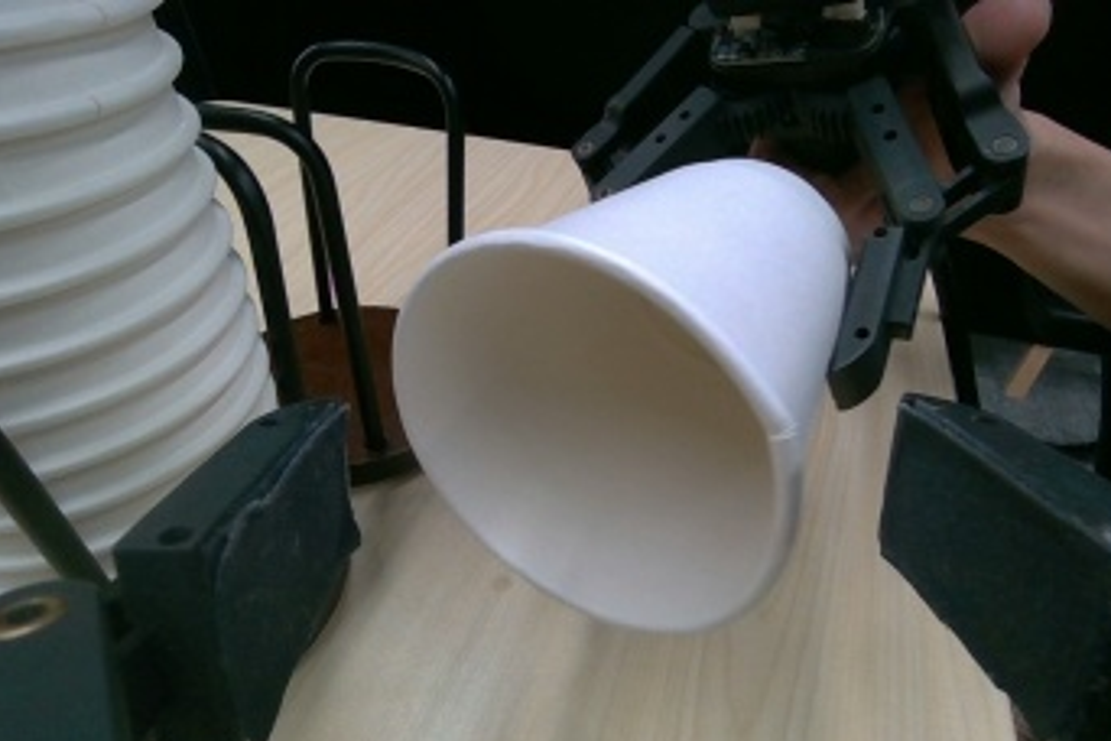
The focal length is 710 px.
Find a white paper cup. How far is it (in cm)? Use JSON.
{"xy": [599, 388], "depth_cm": 15.5}
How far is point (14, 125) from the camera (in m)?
0.105
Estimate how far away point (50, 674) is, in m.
0.054
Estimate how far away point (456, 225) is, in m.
0.272
